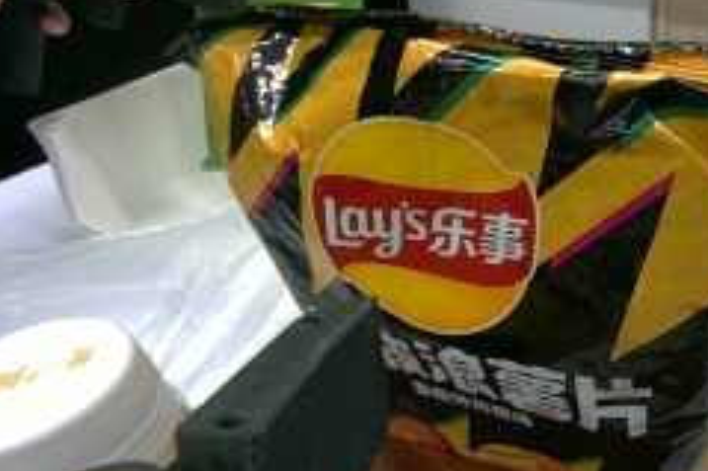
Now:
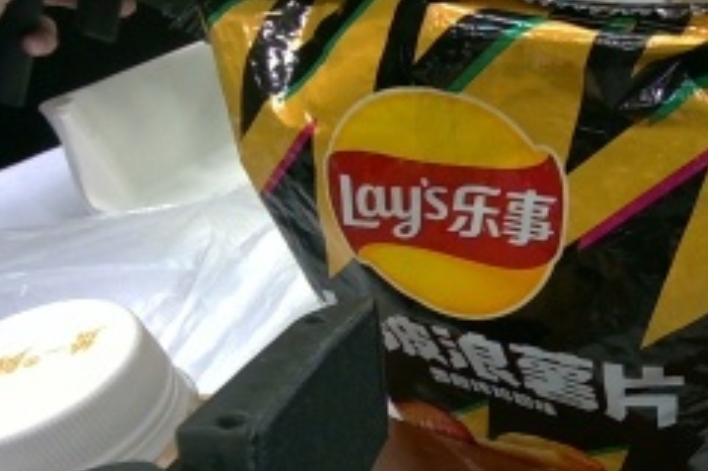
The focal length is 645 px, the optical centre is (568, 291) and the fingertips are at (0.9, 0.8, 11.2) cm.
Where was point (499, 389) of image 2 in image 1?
[477, 401]
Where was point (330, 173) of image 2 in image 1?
[315, 196]
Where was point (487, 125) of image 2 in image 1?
[463, 152]
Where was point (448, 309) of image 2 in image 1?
[427, 325]
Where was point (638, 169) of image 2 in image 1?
[604, 193]
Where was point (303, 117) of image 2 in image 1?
[289, 142]
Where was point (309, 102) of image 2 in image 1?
[295, 129]
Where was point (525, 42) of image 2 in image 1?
[497, 77]
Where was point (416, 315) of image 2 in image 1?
[397, 330]
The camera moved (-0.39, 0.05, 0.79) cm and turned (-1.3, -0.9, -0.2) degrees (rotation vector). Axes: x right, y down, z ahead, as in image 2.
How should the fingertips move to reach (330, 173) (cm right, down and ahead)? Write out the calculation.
In image 1: (315, 196)
Lens distortion: small
Without the rotation = (315, 196) rotated by (1.3, 0.9, 0.2) degrees = (326, 181)
Shift in y = 181 - 173 = 8 px, too small to triangulate
Estimated depth: about 14.9 cm
Right of the camera = (x - centre x) * depth / focal length = (330 - 568) * 14.9 / 645 = -5.5 cm
Down from the camera = (y - centre y) * depth / focal length = (173 - 291) * 14.9 / 645 = -2.7 cm
From the fingertips = (right, down, depth) - fingertips = (-5.5, -2.7, 14.9) - (0.9, 0.8, 11.2) = (-6.4, -3.5, 3.7) cm
Between the fingers? no
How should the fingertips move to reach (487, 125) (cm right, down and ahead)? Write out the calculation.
In image 1: (463, 152)
Lens distortion: small
Without the rotation = (463, 152) rotated by (1.3, 0.9, 0.2) degrees = (473, 137)
Shift in x = 473 - 487 = -14 px
Pixels from centre = 473 - 568 = -95 px
Depth = (focal length * move right - pixels from centre * move ahead) / shift = (645 * (-0.39) - (-95) * 0.79) / (-14) = (-251.55 - (-75.05)) / (-14) = -176.5 / (-14) = 12.6 cm
Right of the camera = (x - centre x) * depth / focal length = (487 - 568) * 12.6 / 645 = -1.6 cm
Down from the camera = (y - centre y) * depth / focal length = (125 - 291) * 12.6 / 645 = -3.2 cm
From the fingertips = (right, down, depth) - fingertips = (-1.6, -3.2, 12.6) - (0.9, 0.8, 11.2) = (-2.5, -4.0, 1.4) cm
Between the fingers? no
